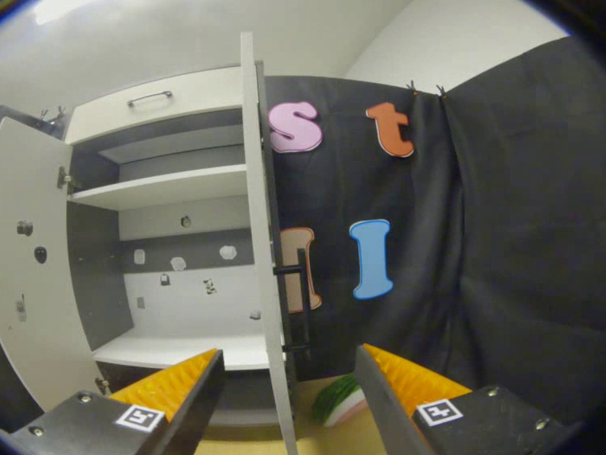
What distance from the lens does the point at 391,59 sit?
55.09 inches

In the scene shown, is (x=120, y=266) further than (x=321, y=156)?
No

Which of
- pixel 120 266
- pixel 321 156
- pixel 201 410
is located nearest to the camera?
pixel 201 410

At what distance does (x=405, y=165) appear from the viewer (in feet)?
3.110

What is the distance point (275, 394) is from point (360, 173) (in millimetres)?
842

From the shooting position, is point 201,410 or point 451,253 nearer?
point 201,410

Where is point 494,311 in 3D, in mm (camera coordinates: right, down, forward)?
(762, 350, 759)

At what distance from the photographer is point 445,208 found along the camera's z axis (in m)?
0.936

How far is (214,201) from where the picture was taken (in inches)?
30.16

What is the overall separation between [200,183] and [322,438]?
34.08 inches

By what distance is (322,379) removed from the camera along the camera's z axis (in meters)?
0.856

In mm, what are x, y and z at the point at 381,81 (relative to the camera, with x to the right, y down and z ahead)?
(587, -1218, 1557)

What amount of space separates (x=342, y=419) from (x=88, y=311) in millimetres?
791

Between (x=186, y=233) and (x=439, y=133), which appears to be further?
(x=439, y=133)

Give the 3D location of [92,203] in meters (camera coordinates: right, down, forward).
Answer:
(-0.561, -0.087, 0.521)

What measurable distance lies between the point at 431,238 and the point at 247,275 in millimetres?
706

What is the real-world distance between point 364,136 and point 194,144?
617 millimetres

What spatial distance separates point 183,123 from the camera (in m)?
0.522

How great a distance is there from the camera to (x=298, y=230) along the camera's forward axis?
86.1 centimetres

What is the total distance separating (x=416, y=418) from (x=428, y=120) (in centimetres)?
123.6

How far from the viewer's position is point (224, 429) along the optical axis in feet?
1.496

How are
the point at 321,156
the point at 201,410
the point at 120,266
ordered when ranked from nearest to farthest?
1. the point at 201,410
2. the point at 120,266
3. the point at 321,156

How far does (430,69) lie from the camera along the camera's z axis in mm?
1072
